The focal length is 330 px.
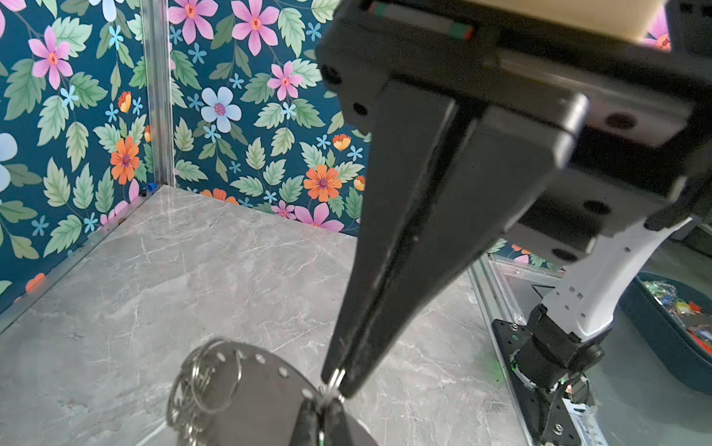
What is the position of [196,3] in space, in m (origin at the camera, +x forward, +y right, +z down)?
(0.584, -0.293, -0.376)

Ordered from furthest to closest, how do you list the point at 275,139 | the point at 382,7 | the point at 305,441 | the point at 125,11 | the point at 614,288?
the point at 275,139, the point at 125,11, the point at 614,288, the point at 382,7, the point at 305,441

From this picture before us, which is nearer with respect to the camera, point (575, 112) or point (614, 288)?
point (575, 112)

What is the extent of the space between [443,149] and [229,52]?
668 mm

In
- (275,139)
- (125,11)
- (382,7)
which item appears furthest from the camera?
(275,139)

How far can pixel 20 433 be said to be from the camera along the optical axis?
300 mm

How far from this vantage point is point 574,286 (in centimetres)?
45.1

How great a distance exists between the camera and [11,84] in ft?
1.188

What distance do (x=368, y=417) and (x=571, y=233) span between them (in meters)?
0.396

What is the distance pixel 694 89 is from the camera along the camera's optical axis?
0.081 metres

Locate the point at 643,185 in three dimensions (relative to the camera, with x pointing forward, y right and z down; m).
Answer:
(0.093, 0.074, -0.009)

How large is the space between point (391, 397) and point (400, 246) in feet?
1.432

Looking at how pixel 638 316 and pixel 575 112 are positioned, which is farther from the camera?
pixel 638 316

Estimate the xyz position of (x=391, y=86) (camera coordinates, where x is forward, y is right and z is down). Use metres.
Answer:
(0.092, 0.009, -0.035)

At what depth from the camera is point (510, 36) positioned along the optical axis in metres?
0.090

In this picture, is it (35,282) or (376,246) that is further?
(35,282)

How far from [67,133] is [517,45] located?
23.93 inches

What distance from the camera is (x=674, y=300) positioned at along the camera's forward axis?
31.06 inches

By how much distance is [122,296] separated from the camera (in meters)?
0.456

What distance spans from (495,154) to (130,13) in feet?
2.299

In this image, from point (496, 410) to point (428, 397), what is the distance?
0.105 m

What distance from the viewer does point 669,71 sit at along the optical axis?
0.080 m

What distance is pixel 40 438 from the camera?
30.3cm
